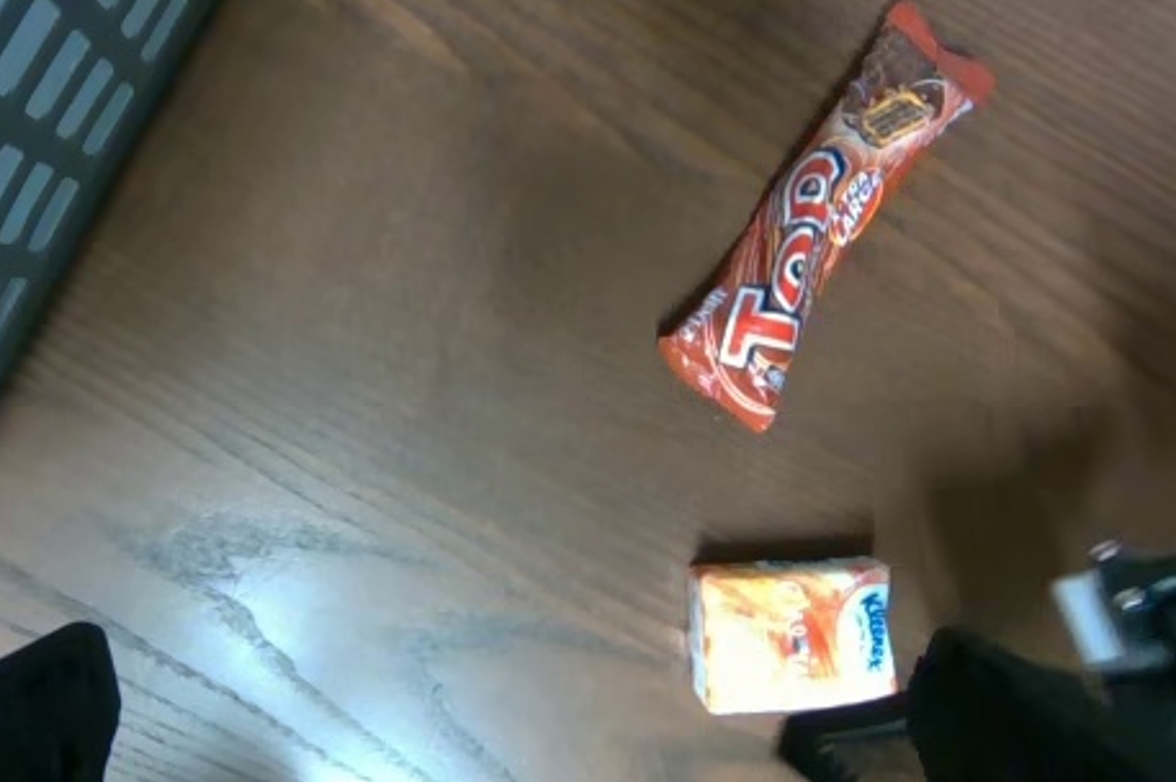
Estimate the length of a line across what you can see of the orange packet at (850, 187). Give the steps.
Real size ≈ 17.6 cm
Edge pixels: (706, 394), (946, 50)
Apparent size = sqrt((946 - 706)^2 + (394 - 50)^2) = 419 px
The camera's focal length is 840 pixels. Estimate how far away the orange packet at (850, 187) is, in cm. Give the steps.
Distance = focal length * real size / apparent size = 840 * 17.6 / 419 = 35.3 cm
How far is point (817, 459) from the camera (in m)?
0.34
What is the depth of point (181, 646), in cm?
32.9
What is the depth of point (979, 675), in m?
0.08
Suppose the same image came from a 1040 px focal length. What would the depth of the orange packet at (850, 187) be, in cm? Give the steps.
Distance = focal length * real size / apparent size = 1040 * 17.6 / 419 = 43.7 cm
